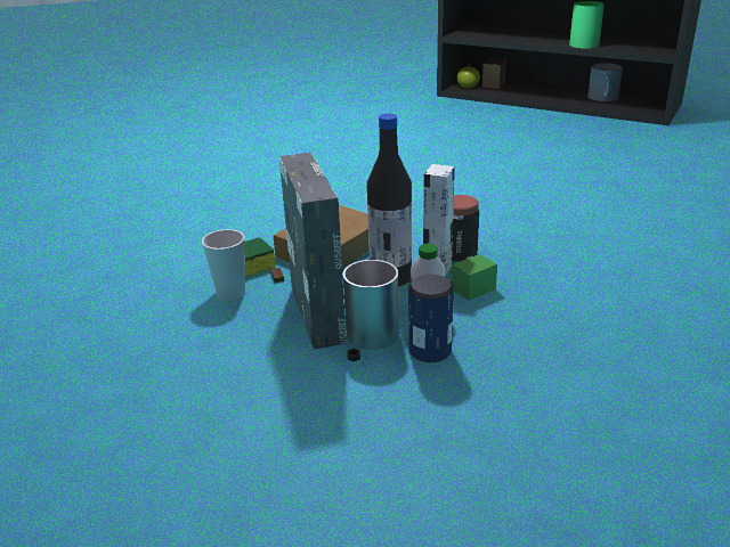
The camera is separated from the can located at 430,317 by 1.08 m.
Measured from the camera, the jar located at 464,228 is 1.34 m away.
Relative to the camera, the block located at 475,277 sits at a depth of 1.25 m.
